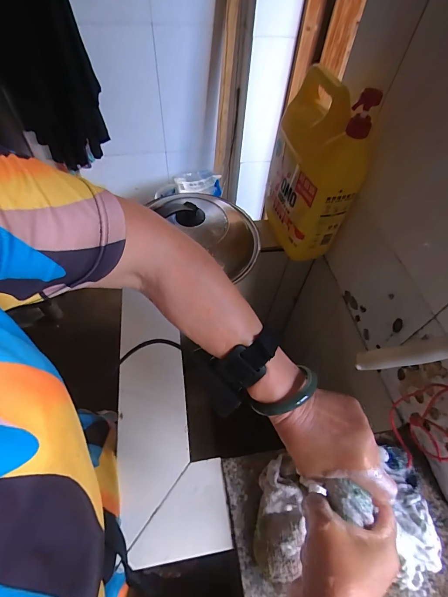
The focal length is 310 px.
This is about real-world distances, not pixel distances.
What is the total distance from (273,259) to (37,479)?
2.432 feet

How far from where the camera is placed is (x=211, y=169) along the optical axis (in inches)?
56.15

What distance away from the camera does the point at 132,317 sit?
0.572 meters

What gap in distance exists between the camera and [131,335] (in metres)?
0.577

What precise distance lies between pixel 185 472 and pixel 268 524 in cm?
12.8

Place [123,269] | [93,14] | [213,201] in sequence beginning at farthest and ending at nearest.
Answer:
[93,14] → [213,201] → [123,269]

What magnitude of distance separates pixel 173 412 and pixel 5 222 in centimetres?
39.6

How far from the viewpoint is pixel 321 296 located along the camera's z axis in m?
0.835

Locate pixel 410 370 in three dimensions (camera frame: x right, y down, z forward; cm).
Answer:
(29.4, 11.3, 49.1)

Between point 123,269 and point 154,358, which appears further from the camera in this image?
point 154,358

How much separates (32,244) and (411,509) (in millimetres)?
512

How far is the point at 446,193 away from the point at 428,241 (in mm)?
124

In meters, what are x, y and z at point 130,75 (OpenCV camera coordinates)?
(-0.334, -0.794, 1.105)

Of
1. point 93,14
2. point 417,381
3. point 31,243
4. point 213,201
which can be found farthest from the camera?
point 93,14

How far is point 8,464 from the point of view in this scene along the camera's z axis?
0.453ft

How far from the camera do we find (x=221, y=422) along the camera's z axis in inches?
32.22

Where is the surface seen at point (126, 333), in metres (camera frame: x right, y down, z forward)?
(-0.181, 0.065, 0.577)

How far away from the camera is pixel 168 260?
0.815 feet

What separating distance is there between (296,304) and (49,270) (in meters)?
0.764

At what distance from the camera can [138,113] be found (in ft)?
4.099

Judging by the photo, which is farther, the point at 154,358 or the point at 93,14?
the point at 93,14

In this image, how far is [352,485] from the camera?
267mm

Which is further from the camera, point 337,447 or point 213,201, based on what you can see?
point 213,201
